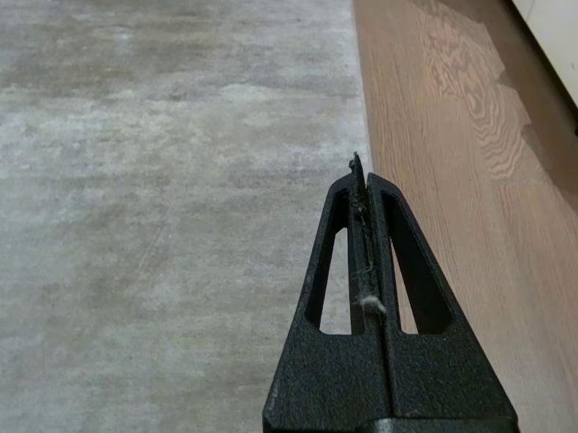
Input: What's the 3D distance the spot at (143, 185) to the spot at (554, 181)?
[A] 139.5 cm
[B] 90.9 cm
Output: B
Input: The spot at (75, 263) or the spot at (191, 418), farther from camera?
[A] the spot at (191, 418)
[B] the spot at (75, 263)
Output: B
Input: Please determine whether the spot at (314, 4) is closer to the camera than the spot at (147, 77).
[A] No
[B] Yes
Output: A
